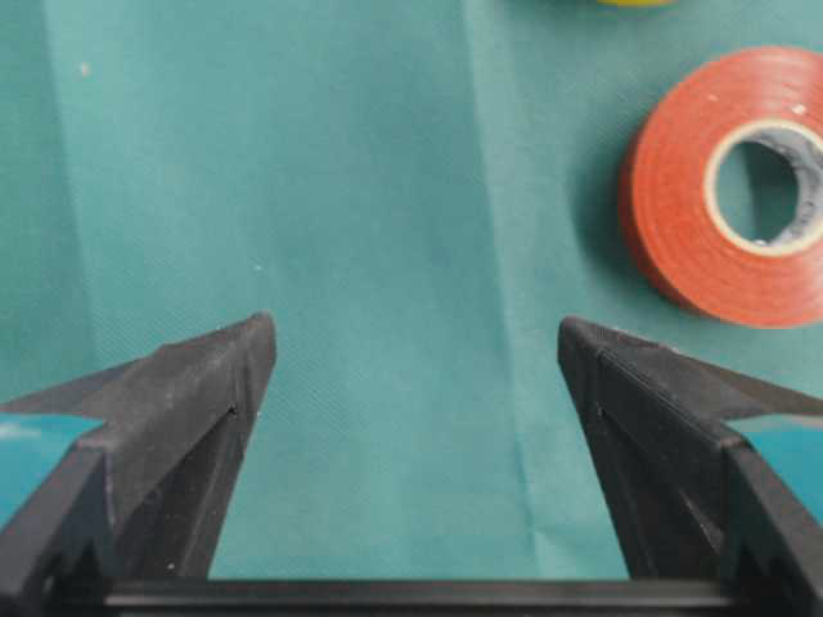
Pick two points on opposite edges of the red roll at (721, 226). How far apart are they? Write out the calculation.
True size ≈ 6.9 cm
Endpoints: (721, 59), (721, 319)
Size in pixels = 319 − 59 = 260 px
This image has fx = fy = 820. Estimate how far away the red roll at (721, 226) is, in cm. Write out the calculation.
Distance = focal length × true size ÷ size in pixels = 820 × 6.9 ÷ 260 = 21.8 cm
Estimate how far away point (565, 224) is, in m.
0.234
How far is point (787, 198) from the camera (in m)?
0.235
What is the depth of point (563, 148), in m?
0.234
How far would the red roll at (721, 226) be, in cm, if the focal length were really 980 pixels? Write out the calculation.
Distance = focal length × true size ÷ size in pixels = 980 × 6.9 ÷ 260 = 26.0 cm
